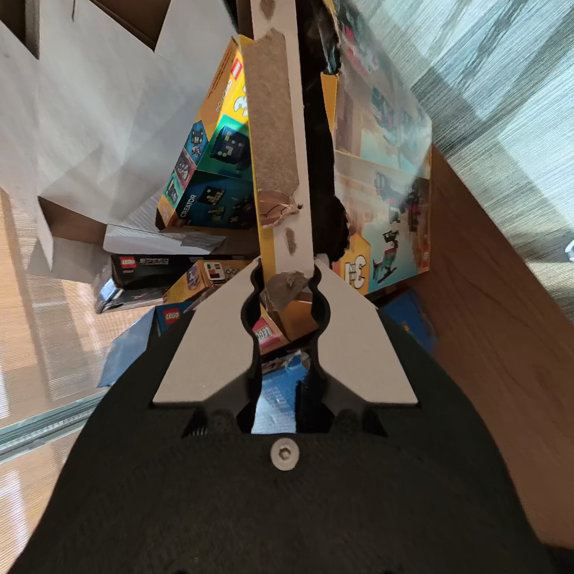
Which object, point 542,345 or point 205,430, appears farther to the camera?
point 542,345

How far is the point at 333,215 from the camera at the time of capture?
0.14m

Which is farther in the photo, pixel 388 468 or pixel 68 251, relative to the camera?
pixel 68 251

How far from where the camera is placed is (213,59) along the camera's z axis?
30.7 cm

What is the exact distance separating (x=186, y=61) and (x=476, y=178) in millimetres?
1402

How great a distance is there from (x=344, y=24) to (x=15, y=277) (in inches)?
27.08

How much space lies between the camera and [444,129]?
124.3 cm

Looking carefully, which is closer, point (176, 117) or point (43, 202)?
point (176, 117)

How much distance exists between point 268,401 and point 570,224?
151.4 centimetres

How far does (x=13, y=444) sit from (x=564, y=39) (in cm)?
207.1

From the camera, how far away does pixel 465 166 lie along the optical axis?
120.6cm

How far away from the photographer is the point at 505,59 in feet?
3.53

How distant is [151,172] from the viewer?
0.41 metres

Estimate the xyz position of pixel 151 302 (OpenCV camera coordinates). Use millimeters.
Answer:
(-258, 29, 458)

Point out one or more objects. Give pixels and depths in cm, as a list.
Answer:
- large brown cardboard carton (75, 222): 46.8 cm
- black toy box (140, 273): 37.4 cm
- flattened yellow-edged cardboard toy box (281, 140): 11.0 cm

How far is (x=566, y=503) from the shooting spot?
10.68 inches

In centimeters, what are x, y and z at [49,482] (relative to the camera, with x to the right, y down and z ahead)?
(-38.2, 31.5, 38.8)

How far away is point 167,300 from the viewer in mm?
412
